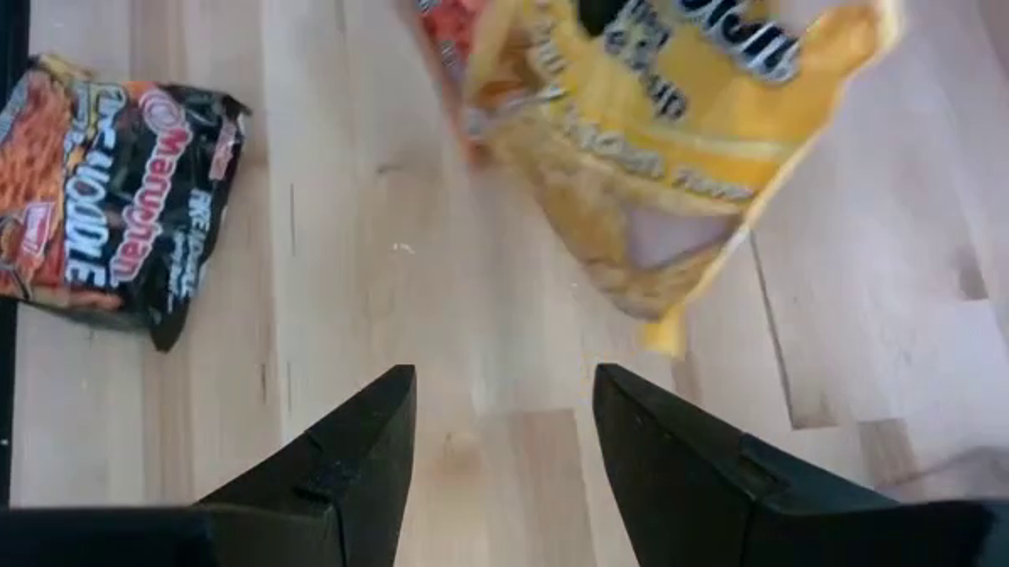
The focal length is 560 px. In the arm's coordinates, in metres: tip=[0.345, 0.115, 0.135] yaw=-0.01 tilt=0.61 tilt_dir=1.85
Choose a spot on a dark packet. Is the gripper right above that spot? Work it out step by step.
Dark packet: at (100, 194)
Spot straight below the gripper: (551, 412)
Error right in the image: about -0.198 m
Error up in the image: about 0.097 m
Image right, in the arm's axes = (cos(yaw), sin(yaw)) = (cos(-0.01), sin(-0.01)) = (1.000, -0.010)
Image up, in the arm's axes = (-sin(yaw), cos(yaw)) = (0.010, 1.000)
Move = error right * image right + error up * image up = -0.198 * (1.000, -0.010) + 0.097 * (0.010, 1.000) = (-0.197, 0.099) m
Goal = tip + move = (0.345, 0.115) + (-0.197, 0.099) = (0.148, 0.214) m
Length of the move = sqrt((-0.197)^2 + 0.099^2) = 0.220 m
Lined up (within 0.02 m)? 0.220 >= 0.02, so no
